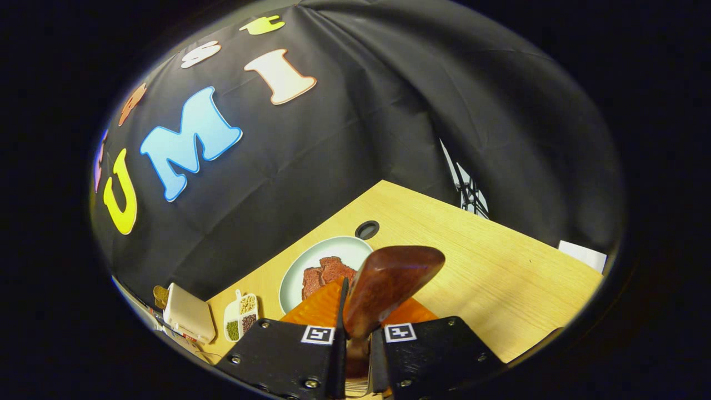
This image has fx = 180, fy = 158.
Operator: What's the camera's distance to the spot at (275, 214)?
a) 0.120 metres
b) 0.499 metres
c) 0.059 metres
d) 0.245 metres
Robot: b)
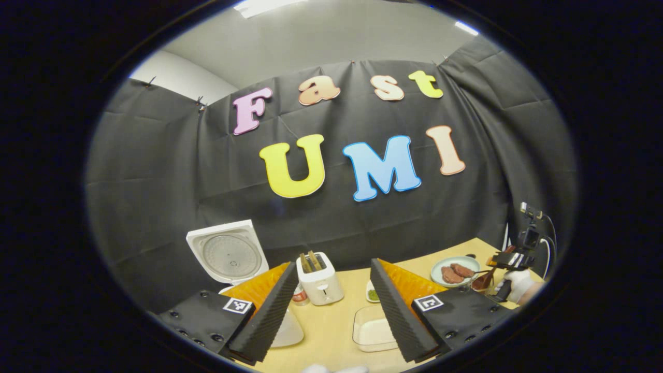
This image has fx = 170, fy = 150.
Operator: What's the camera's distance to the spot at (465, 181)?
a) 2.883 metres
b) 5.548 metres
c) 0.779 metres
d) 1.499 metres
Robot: c)
